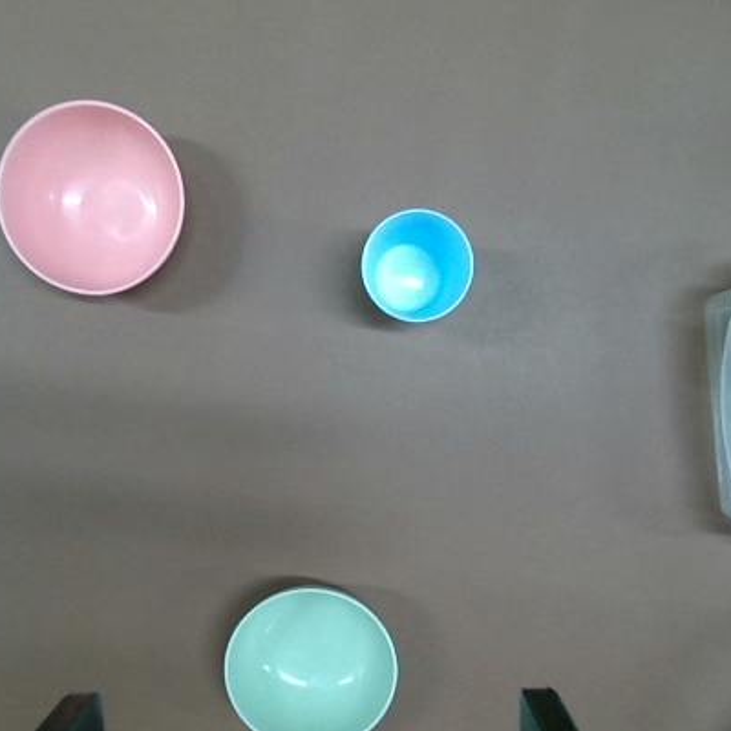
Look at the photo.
What would you say the width of the blue bowl at x=419, y=256 is (meters)? Tell me briefly.
=> Somewhere near 0.082 m.
How far off is the green bowl at x=309, y=653 from the blue bowl at x=419, y=256 (meters)? Tell me briefly.
=> About 0.338 m apart.
I'm about to grab the green bowl at x=309, y=653. How wide is it (meters)? Tell me briefly.
=> 0.137 m wide.
